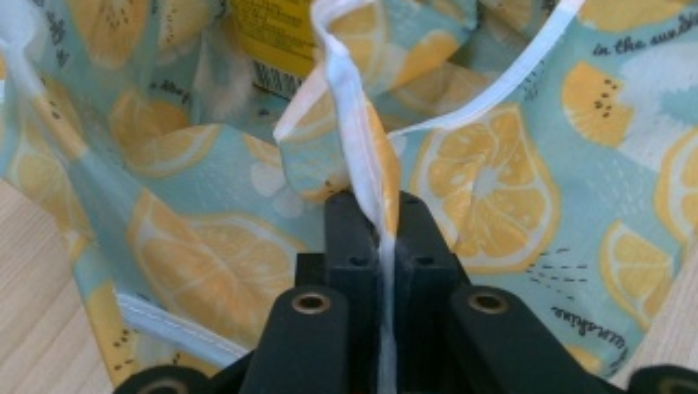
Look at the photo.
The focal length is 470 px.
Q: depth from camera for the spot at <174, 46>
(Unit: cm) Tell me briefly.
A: It's 16.9 centimeters away.
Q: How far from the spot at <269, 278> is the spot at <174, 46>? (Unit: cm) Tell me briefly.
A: Roughly 9.2 centimeters in a straight line.
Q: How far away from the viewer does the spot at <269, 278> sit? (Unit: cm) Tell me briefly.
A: It's roughly 14.7 centimeters from the lens.
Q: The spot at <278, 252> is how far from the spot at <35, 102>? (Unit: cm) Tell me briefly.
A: Around 8.2 centimeters, point to point.
